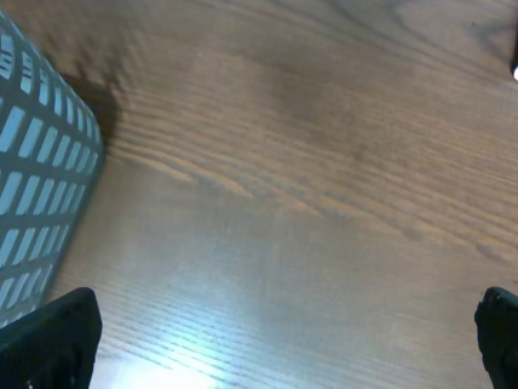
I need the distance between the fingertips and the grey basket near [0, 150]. 0.197 m, roughly.
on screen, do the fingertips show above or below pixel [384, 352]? The fingertips appear above pixel [384, 352] in the photo.
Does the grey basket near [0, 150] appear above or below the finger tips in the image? The grey basket near [0, 150] appears above the finger tips in the image.
